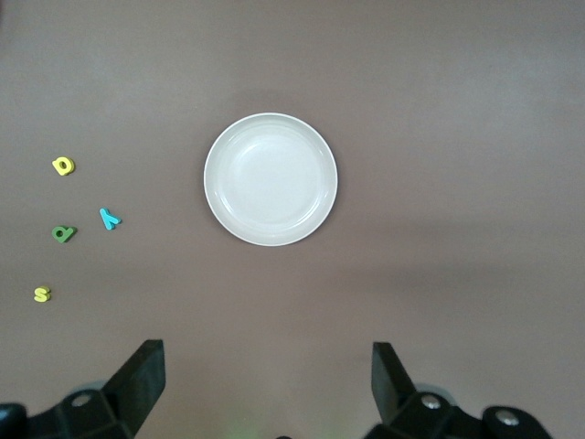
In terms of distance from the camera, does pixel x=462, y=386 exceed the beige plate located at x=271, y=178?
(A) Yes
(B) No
(A)
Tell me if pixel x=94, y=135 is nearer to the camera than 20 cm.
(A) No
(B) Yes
(A)
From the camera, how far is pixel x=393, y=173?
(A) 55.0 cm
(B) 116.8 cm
(A)
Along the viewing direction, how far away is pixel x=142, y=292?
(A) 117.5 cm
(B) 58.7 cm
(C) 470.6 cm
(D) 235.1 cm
(B)
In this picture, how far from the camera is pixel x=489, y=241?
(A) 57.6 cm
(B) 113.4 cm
(A)
